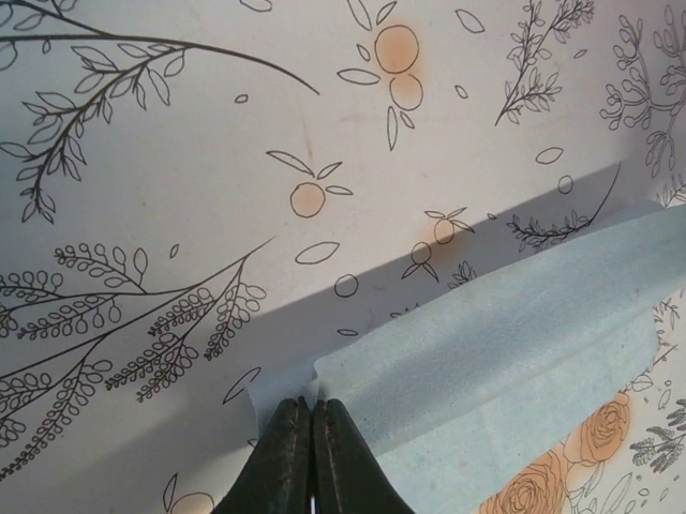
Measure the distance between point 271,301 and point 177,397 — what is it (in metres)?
0.028

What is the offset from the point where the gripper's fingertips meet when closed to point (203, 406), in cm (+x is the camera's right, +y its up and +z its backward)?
(-2.4, 0.2, -0.3)

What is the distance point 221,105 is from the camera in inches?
3.64

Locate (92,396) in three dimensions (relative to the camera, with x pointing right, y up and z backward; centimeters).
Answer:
(-4.9, -2.7, -8.7)

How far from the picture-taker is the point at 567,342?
0.440 ft

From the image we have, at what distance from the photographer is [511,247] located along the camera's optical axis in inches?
5.40

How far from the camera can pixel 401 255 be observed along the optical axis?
11.9 cm

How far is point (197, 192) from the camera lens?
9.2 centimetres

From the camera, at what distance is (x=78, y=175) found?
0.081 metres

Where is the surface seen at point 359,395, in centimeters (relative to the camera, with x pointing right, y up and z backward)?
(0.4, -3.3, -11.1)

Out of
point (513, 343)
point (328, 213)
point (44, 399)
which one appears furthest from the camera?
point (513, 343)

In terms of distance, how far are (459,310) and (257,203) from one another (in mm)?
58

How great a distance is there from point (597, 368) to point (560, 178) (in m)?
0.066

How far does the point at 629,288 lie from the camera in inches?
5.46

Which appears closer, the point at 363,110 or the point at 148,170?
the point at 148,170

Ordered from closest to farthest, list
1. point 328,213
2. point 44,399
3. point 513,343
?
point 44,399 < point 328,213 < point 513,343

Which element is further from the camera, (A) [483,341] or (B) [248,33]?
(A) [483,341]

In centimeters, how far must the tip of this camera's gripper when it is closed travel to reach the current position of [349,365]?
1.8

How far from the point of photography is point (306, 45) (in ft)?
0.328

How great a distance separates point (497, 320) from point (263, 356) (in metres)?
0.062

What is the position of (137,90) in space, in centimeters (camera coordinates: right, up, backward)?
(-3.9, 3.2, -8.5)

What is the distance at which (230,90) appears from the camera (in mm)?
93

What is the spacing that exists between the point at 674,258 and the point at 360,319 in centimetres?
9.6

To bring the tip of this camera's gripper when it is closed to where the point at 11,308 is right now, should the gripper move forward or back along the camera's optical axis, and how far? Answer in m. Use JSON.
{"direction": "back", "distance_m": 0.017}

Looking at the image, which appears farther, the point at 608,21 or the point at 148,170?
the point at 608,21

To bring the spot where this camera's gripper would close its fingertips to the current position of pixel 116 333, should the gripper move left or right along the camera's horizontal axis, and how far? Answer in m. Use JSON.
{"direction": "left", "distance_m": 0.038}
